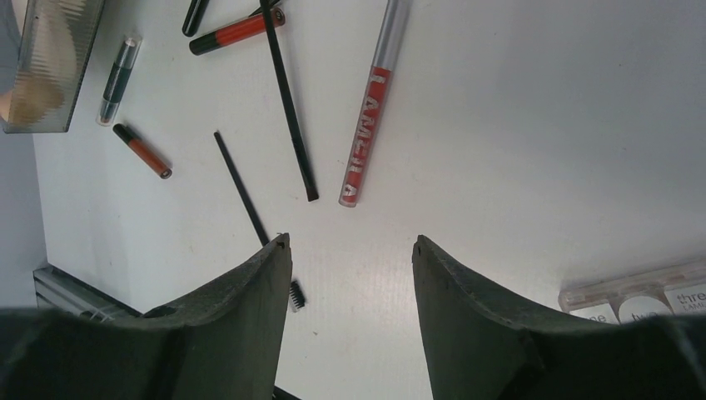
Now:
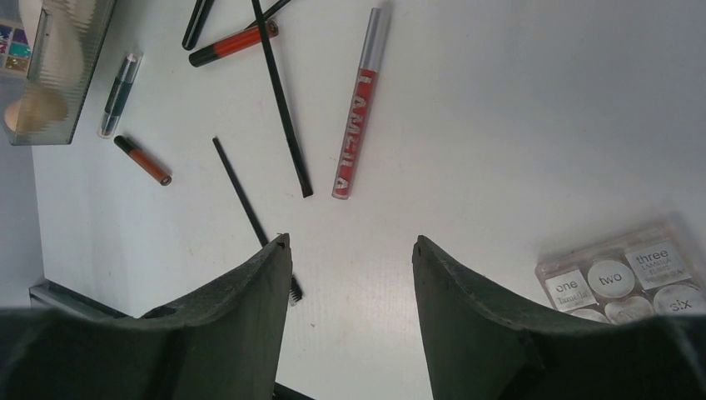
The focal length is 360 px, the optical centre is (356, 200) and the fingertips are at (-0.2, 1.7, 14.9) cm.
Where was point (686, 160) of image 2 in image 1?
out of view
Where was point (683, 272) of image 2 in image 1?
out of view
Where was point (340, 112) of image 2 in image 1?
[350, 113]
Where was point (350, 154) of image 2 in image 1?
[360, 159]
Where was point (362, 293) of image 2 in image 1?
[368, 306]
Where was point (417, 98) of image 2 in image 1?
[435, 102]
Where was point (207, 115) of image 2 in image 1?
[209, 107]
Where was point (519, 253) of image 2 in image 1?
[541, 277]
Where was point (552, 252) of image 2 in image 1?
[578, 279]
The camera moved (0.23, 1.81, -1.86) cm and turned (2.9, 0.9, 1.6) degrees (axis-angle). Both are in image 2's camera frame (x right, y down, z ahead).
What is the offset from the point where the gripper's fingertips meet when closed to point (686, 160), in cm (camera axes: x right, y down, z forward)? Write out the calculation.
In image 1: out of view, so can't triangulate
Estimated depth ≈ 17.1 cm
Right of the camera ≈ 15.9 cm
Down from the camera ≈ -1.9 cm
Offset = (right, down, depth) - fingertips = (15.9, -1.9, 17.1) - (-0.2, 1.7, 14.9) = (16.1, -3.6, 2.2) cm
Between the fingers? no
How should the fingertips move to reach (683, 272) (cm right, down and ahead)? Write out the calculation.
In image 1: out of view, so can't triangulate
Estimated depth ≈ 16.9 cm
Right of the camera ≈ 15.6 cm
Down from the camera ≈ 3.4 cm
Offset = (right, down, depth) - fingertips = (15.6, 3.4, 16.9) - (-0.2, 1.7, 14.9) = (15.8, 1.7, 2.0) cm
Between the fingers? no
